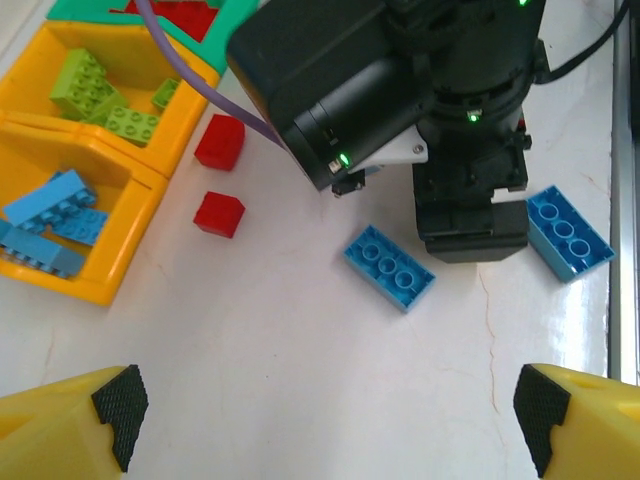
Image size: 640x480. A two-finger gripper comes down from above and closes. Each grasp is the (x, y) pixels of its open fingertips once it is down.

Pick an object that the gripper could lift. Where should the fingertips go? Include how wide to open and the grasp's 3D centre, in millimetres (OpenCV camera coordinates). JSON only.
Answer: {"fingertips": [[365, 298], [411, 247]], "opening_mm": 54, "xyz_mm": [52, 25, 301]}

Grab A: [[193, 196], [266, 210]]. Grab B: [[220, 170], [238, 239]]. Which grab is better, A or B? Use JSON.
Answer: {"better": "A", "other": "slips"}

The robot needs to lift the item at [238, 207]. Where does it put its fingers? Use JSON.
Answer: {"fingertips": [[206, 185], [237, 255]]}

